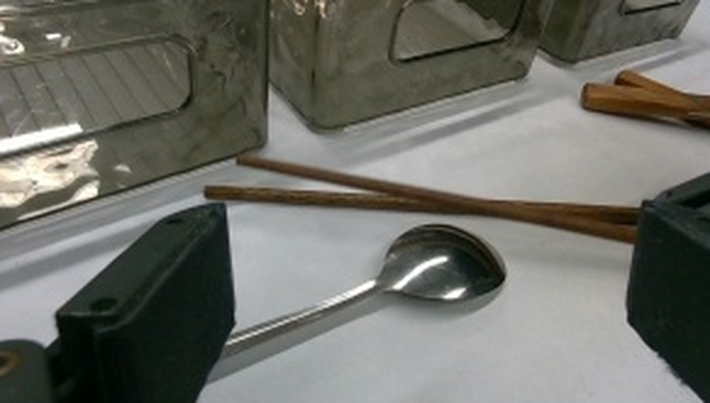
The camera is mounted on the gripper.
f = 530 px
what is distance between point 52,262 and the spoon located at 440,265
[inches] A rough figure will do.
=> 5 in.
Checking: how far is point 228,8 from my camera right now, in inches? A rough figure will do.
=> 7 in.
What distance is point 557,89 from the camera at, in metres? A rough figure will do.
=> 0.31 m.
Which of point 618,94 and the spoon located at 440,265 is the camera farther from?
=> Point 618,94.
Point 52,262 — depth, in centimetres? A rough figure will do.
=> 18 cm.
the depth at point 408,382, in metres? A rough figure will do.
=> 0.16 m.
